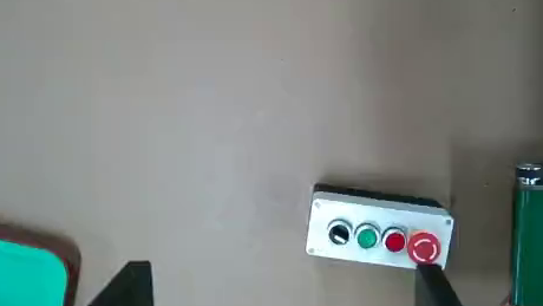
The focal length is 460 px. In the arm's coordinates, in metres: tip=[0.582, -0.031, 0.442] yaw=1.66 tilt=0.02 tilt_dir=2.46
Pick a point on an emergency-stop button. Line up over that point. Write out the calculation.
Emergency-stop button: at (423, 246)
Going straight down, the gripper lands at: (305, 123)
Gap right in the picture ~ 0.137 m
Gap up in the picture ~ -0.135 m
Picture right, in the arm's axes = (cos(yaw), sin(yaw)) = (cos(1.66), sin(1.66)) = (-0.089, 0.996)
Picture up, in the arm's axes = (-sin(yaw), cos(yaw)) = (-0.996, -0.089)
Move = gap right * picture right + gap up * picture up = 0.137 * (-0.089, 0.996) + (-0.135) * (-0.996, -0.089) = (0.122, 0.148) m
Target = tip + move = (0.582, -0.031) + (0.122, 0.148) = (0.704, 0.117) m
Length of the move = sqrt(0.122**2 + 0.148**2) = 0.192 m
Lined up already (within 0.02 m)? 0.192 >= 0.02, so no
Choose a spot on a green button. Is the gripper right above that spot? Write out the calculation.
Green button: at (365, 239)
Going straight down, the gripper lands at: (305, 123)
Gap right in the picture ~ 0.071 m
Gap up in the picture ~ -0.129 m
Picture right, in the arm's axes = (cos(yaw), sin(yaw)) = (cos(1.66), sin(1.66)) = (-0.089, 0.996)
Picture up, in the arm's axes = (-sin(yaw), cos(yaw)) = (-0.996, -0.089)
Move = gap right * picture right + gap up * picture up = 0.071 * (-0.089, 0.996) + (-0.129) * (-0.996, -0.089) = (0.122, 0.082) m
Target = tip + move = (0.582, -0.031) + (0.122, 0.082) = (0.704, 0.051) m
Length of the move = sqrt(0.122**2 + 0.082**2) = 0.147 m
Lined up (within 0.02 m)? 0.147 >= 0.02, so no
